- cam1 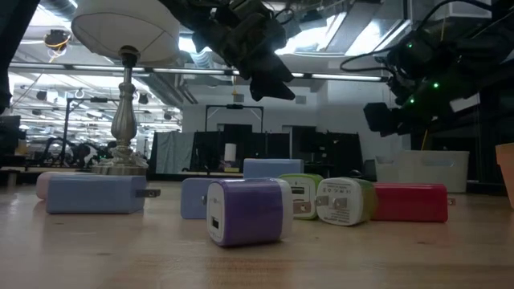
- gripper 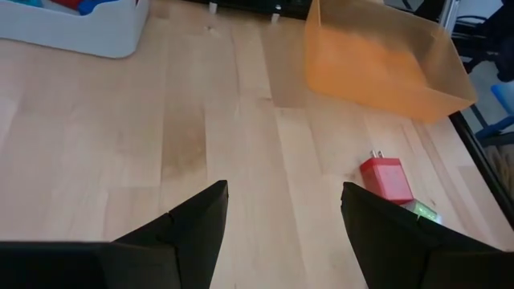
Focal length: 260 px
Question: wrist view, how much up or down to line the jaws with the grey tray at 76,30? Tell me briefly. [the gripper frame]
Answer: 3.1 inches up in the wrist view.

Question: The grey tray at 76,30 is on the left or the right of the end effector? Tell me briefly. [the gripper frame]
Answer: Left, as far as I can tell.

